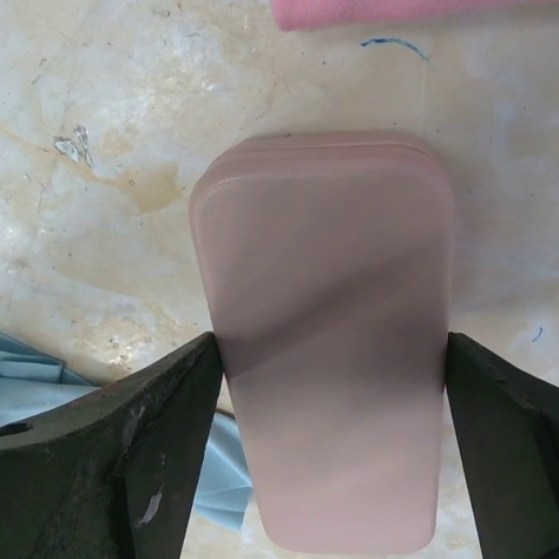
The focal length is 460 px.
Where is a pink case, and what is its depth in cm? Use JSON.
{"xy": [321, 234], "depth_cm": 11.8}
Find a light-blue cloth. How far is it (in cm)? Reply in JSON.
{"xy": [25, 382], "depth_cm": 17.9}
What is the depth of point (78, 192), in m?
0.147
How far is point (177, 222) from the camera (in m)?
0.150
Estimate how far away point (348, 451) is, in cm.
15.3
